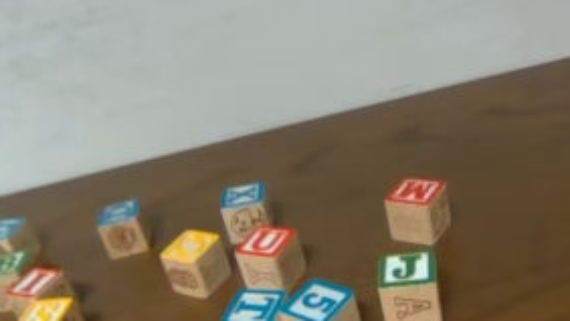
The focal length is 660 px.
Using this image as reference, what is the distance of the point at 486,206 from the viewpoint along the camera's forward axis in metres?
0.431

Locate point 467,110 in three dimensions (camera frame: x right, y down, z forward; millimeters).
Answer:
(157, -42, 565)

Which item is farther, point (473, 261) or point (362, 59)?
point (362, 59)

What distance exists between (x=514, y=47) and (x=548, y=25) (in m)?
0.035

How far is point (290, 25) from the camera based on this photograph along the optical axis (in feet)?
1.941

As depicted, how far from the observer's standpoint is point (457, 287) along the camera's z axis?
1.199ft

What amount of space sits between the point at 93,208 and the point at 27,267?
0.391 feet

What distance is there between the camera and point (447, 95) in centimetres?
60.0

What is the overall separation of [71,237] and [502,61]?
413mm

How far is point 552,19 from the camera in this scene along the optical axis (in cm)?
60.0

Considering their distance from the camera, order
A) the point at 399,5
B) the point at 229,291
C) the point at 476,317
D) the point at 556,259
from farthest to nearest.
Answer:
the point at 399,5, the point at 229,291, the point at 556,259, the point at 476,317

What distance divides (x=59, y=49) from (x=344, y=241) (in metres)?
0.323

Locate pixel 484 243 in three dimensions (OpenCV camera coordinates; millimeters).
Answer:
(122, 51, 396)

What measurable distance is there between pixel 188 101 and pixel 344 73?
0.479ft

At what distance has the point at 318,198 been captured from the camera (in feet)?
1.613

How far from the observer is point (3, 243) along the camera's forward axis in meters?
0.493

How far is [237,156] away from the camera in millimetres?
593

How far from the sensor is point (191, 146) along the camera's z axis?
2.084 ft

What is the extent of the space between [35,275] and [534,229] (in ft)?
1.054

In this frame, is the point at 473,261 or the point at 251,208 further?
the point at 251,208

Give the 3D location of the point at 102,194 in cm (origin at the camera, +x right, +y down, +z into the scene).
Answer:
(-16.4, 3.2, 59.2)

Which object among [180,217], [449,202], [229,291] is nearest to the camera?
[229,291]

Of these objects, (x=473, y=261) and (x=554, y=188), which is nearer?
(x=473, y=261)
